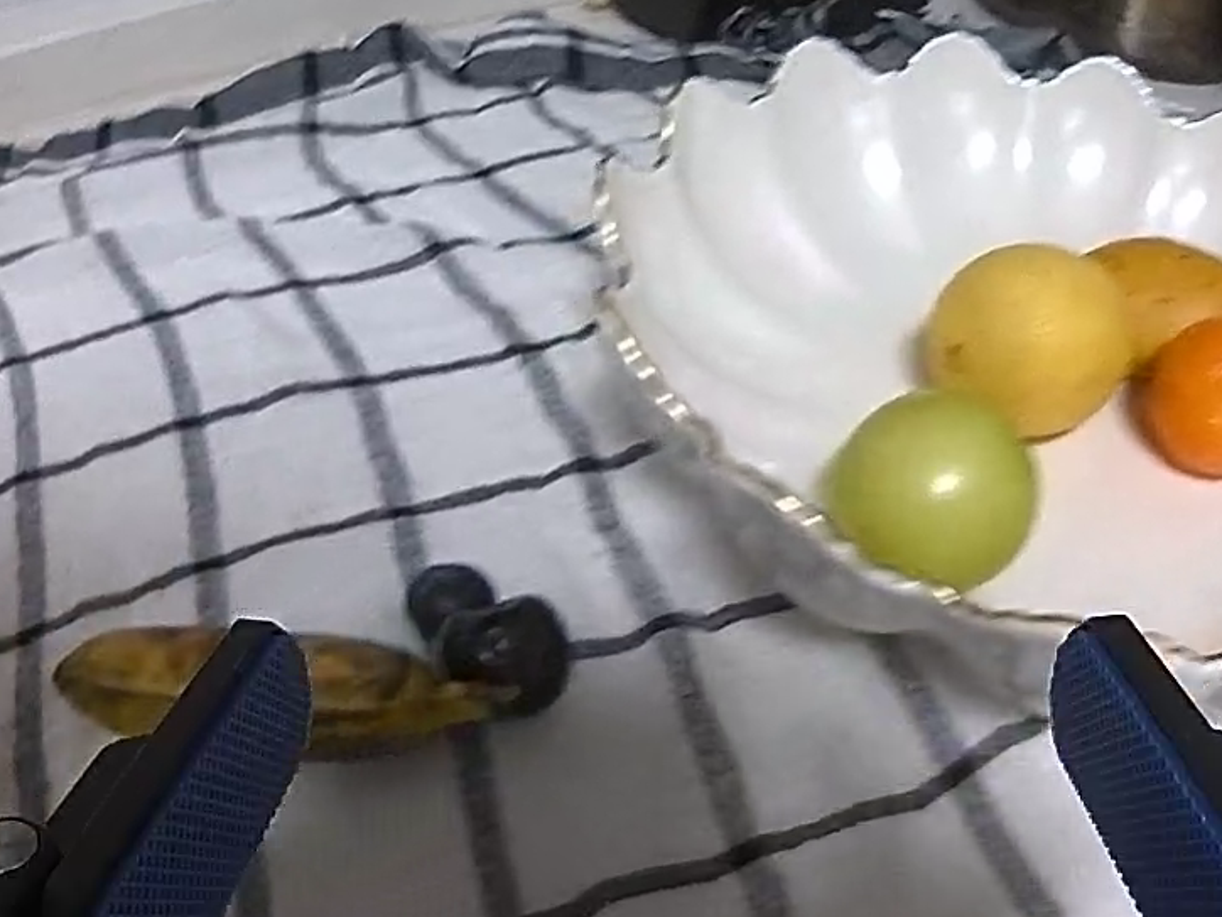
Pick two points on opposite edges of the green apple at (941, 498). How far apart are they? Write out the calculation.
Physical size: about 4.8 cm
Opposite edges: (863, 420), (1008, 565)
Size in the image = sqrt((1008 - 863)^2 + (565 - 420)^2) = 205 px
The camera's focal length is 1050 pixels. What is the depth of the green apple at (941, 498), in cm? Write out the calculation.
Distance from the camera = focal length * physical size / size in the image = 1050 * 4.8 / 205 = 24.6 cm
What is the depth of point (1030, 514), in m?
0.232
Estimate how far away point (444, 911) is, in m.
0.183
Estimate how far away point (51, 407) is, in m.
0.292
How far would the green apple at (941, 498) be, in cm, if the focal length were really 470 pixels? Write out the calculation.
Distance from the camera = focal length * physical size / size in the image = 470 * 4.8 / 205 = 11.0 cm
